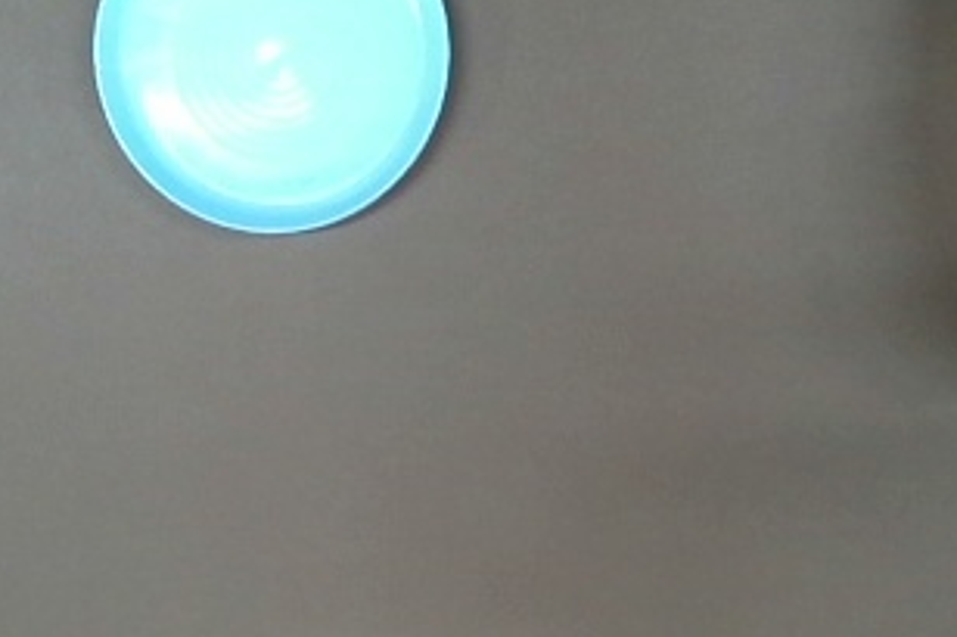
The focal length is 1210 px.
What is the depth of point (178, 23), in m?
0.635
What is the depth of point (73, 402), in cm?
67.0
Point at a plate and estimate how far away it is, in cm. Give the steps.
Pixel: (274, 23)
Endpoints: (94, 51), (448, 51)
Span in the image = 448 - 94 = 354 px
Real span ≈ 18.6 cm
Distance = focal length * real span / span in the image = 1210 * 18.6 / 354 = 63.6 cm
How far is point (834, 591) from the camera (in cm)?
67.2
